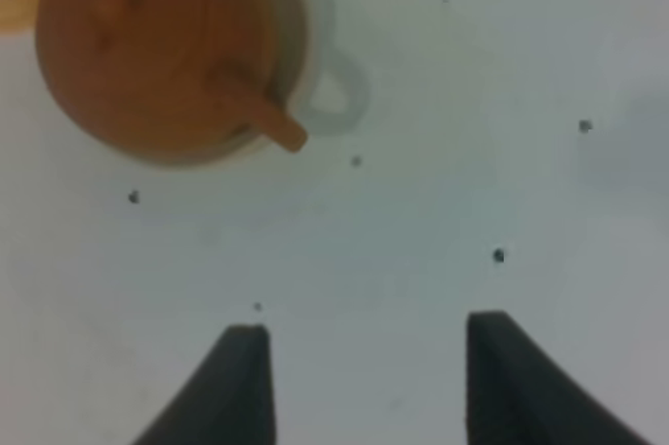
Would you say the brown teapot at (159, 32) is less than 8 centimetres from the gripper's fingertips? No.
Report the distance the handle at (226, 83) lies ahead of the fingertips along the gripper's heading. Roughly 16.9 centimetres.
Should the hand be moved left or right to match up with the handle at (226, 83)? Easy: left.
